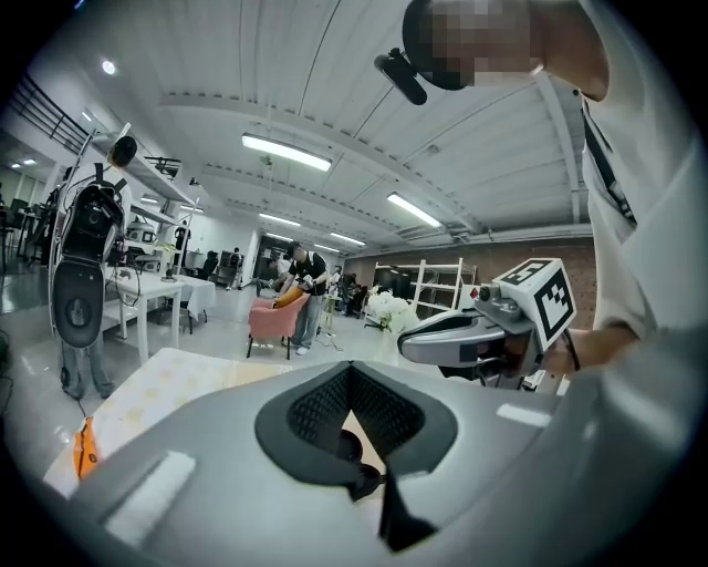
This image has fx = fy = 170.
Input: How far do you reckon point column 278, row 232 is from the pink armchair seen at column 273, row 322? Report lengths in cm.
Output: about 413.6 cm
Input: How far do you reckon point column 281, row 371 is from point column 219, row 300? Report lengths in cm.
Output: about 443.5 cm
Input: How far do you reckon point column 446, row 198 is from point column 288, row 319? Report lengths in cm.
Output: about 318.0 cm
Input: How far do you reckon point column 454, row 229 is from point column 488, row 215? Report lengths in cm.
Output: about 86.3 cm
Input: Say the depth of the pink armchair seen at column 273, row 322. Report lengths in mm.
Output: about 1859 mm
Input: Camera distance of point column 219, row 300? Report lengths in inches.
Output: about 142.0 in
